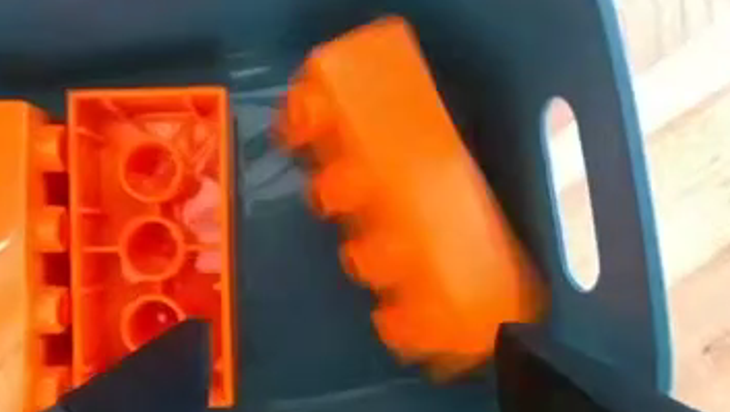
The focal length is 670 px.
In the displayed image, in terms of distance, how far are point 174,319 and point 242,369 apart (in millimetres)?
32

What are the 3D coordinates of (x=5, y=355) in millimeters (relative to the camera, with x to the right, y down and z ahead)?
(-70, 29, 123)

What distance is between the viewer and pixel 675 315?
177 millimetres

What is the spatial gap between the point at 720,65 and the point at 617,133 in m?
0.091

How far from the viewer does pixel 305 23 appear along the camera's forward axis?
0.148m

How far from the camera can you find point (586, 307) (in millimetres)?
131

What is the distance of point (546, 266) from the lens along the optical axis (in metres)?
0.142

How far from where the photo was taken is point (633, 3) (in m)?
0.186

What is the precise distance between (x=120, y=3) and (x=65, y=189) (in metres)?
0.041

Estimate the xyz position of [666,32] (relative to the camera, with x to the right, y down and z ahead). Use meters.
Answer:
(0.078, -0.045, 0.186)

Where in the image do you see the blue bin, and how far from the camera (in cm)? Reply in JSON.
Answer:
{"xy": [598, 48], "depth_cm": 11.9}

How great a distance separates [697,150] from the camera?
185 mm

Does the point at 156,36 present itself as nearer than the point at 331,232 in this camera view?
Yes

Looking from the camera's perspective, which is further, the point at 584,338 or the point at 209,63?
the point at 209,63

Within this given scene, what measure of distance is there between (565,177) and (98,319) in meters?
0.118

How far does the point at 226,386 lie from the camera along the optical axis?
0.435ft

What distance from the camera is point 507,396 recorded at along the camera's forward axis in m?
0.100
